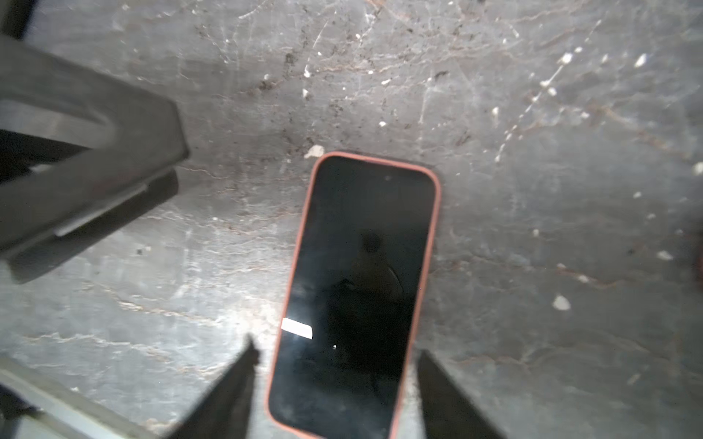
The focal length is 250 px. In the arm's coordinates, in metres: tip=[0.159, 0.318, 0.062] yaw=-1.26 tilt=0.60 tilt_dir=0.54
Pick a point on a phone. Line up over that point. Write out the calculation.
Phone: at (357, 265)
Spot straight below the gripper: (347, 322)
Gap right in the image ≈ 0.007 m
Gap up in the image ≈ 0.030 m
Image right, in the arm's axes = (cos(yaw), sin(yaw)) = (cos(-1.26), sin(-1.26)) = (0.306, -0.952)
Image up, in the arm's axes = (-sin(yaw), cos(yaw)) = (0.952, 0.306)
Move = gap right × image right + gap up × image up = 0.007 × (0.306, -0.952) + 0.030 × (0.952, 0.306) = (0.031, 0.003) m
New position = tip + move = (0.159, 0.318) + (0.031, 0.003) = (0.190, 0.321) m
Length of the move = √(0.031² + 0.003²) = 0.031 m
Lined up before moving (within 0.02 m)? 0.031 ≥ 0.02, so no
